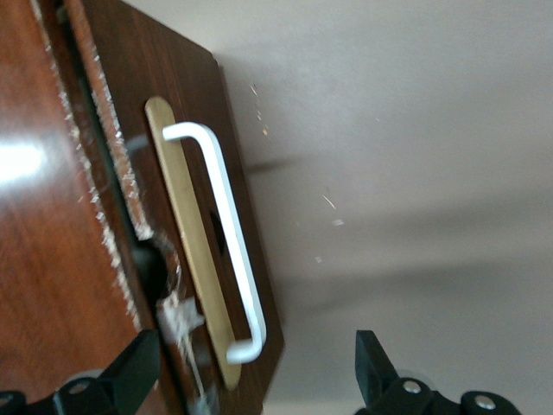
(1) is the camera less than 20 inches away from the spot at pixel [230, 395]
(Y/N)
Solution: Y
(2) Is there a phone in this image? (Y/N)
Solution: N
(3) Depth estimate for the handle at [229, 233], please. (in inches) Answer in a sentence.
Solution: Along the camera's viewing axis, the handle at [229, 233] is 8.5 inches out.
